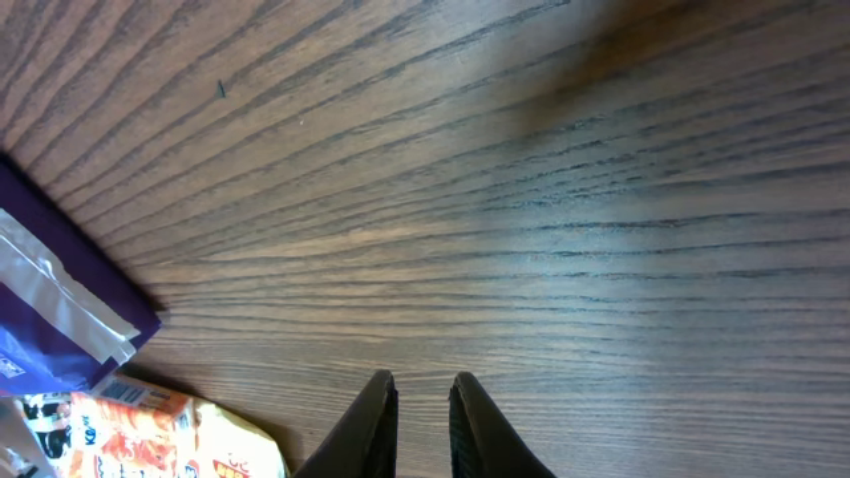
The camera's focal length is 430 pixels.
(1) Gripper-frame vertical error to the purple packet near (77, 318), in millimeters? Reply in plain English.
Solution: The TCP, moving up or down in gripper coordinates to center on the purple packet near (77, 318), needs to go 46 mm down.
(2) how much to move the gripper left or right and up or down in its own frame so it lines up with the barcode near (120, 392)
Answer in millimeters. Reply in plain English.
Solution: The alignment correction needed for the barcode near (120, 392) in the gripper's frame is 198 mm to the left and 137 mm down.
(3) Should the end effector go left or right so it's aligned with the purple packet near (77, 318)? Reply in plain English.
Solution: In this image, the purple packet near (77, 318) sits on the gripper's left.
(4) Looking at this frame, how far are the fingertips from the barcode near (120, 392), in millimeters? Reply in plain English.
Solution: The straight-line distance between the gripper tips and the barcode near (120, 392) is 278 mm.
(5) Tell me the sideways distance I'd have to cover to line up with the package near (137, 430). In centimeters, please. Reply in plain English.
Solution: Taken left-right from the claw, the package near (137, 430) is located 18.2 cm to the left.
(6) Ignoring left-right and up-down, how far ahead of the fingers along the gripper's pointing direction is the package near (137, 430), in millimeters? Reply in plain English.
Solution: To be level with the package near (137, 430), the gripper must still advance 124 mm.
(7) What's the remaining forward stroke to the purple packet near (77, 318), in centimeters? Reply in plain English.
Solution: The purple packet near (77, 318) lies ahead of the gripper tips, along the gripper axis, by 9.2 cm.
